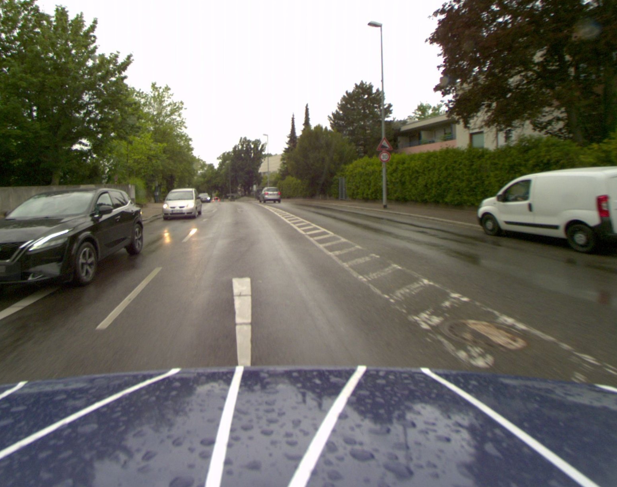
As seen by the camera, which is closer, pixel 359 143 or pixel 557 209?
pixel 557 209

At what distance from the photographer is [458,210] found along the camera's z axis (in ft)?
60.0

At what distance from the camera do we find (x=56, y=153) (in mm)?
18404

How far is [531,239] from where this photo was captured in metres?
10.9

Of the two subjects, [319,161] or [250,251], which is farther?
[319,161]

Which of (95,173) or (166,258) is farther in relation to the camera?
(95,173)

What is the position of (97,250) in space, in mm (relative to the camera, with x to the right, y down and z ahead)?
(-3691, 161, 5849)

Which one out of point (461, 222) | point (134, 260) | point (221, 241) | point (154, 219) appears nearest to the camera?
point (134, 260)

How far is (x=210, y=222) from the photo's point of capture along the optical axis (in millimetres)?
15415

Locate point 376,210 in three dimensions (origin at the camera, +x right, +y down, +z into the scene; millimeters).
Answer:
(3483, -1856, 20798)

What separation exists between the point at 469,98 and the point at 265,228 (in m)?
11.5

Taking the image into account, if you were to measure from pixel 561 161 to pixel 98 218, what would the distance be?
44.1 ft

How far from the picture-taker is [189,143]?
46.0m

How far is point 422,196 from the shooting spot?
2056cm

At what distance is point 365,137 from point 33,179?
1246 inches

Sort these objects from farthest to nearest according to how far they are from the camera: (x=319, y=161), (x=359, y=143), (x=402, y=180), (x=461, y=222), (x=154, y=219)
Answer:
(x=359, y=143)
(x=319, y=161)
(x=402, y=180)
(x=154, y=219)
(x=461, y=222)

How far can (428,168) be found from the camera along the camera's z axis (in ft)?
64.6

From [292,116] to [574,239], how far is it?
167 ft

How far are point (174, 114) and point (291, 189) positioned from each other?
20.0m

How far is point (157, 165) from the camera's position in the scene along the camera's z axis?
42.2m

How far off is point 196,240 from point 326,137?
26.7 metres

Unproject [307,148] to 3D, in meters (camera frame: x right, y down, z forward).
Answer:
(-0.28, -9.47, 35.65)

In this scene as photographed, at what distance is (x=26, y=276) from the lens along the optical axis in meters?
4.47
